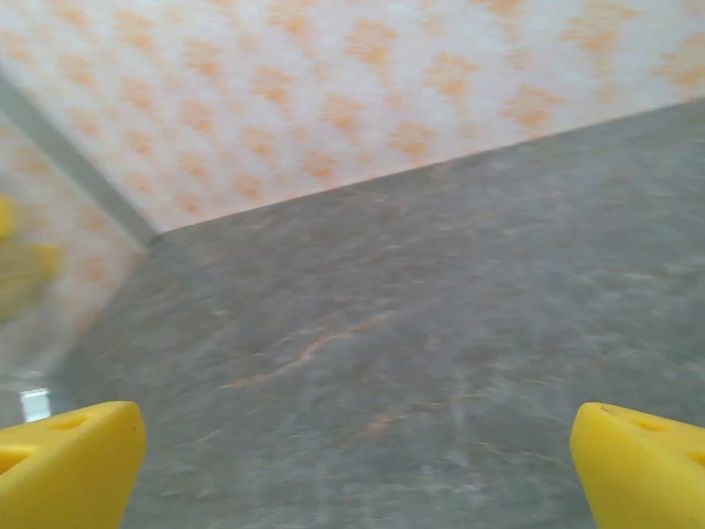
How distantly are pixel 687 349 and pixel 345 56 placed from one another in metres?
0.424

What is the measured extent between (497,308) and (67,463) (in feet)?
1.050

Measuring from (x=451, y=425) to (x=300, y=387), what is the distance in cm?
14.5

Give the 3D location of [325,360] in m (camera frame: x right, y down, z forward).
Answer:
(-0.029, 0.091, 0.391)

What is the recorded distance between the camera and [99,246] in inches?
30.53

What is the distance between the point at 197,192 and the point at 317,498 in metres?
0.567

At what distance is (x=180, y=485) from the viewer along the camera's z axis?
365mm

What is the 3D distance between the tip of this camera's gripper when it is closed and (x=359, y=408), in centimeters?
25.9

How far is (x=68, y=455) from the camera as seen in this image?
2.78 inches

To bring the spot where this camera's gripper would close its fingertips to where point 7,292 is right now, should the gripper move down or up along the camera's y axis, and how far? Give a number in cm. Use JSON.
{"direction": "up", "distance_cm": 2.2}

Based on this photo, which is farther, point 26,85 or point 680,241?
point 26,85

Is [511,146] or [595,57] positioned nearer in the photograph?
[595,57]

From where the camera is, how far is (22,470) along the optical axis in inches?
2.49

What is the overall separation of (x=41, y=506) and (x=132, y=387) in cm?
49.5

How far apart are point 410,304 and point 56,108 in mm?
664

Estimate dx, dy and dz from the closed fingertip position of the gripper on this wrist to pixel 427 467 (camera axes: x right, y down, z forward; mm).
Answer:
(46, 101, 189)

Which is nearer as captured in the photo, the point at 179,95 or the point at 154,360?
the point at 154,360

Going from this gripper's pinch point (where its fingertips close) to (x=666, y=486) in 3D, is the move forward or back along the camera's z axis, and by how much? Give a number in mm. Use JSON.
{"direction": "back", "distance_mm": 26}

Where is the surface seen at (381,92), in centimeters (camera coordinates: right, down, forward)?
(2.9, -19.9, 50.6)

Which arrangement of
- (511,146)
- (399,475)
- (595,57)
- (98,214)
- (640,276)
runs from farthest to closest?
(98,214), (511,146), (595,57), (640,276), (399,475)

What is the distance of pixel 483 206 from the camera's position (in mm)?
443

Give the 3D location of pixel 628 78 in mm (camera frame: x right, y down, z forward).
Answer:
(268, -179, 420)

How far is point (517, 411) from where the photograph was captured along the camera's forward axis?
0.282 meters

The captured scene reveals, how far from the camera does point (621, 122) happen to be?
0.438 m

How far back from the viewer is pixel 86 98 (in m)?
0.647

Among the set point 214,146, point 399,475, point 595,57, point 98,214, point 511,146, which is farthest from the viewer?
point 98,214

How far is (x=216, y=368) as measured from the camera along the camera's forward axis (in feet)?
1.487
